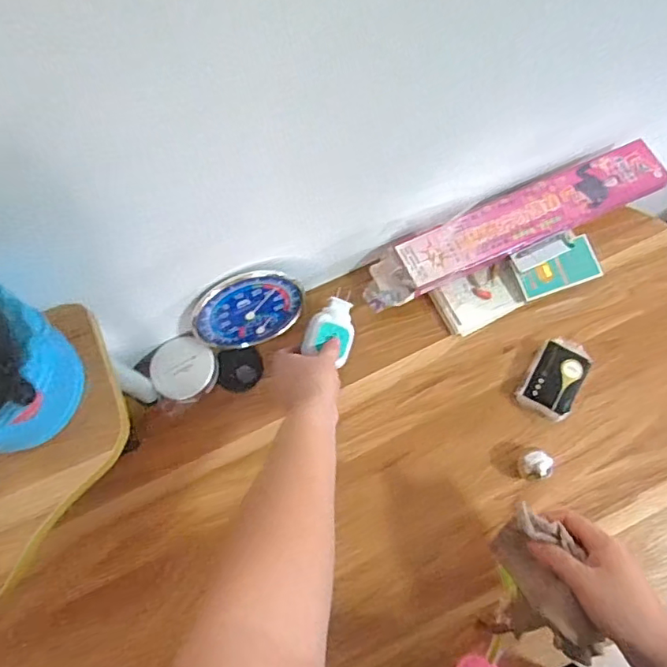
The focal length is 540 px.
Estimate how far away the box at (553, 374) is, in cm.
61.6
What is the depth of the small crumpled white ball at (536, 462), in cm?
58.6
